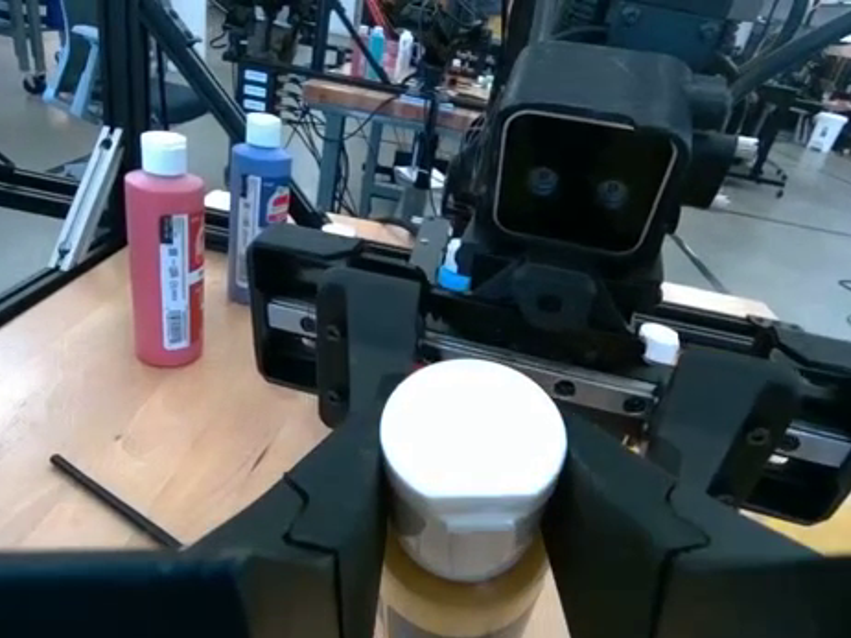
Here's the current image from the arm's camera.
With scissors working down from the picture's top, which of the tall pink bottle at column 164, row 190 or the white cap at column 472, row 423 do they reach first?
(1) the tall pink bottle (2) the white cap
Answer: (1) the tall pink bottle
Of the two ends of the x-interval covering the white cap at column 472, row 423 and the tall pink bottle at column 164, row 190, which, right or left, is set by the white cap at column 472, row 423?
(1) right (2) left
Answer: (1) right
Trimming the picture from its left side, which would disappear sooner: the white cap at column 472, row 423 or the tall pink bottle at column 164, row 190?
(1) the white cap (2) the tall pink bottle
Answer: (2) the tall pink bottle
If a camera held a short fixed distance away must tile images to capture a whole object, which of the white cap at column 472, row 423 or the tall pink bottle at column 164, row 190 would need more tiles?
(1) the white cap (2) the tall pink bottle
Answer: (2) the tall pink bottle
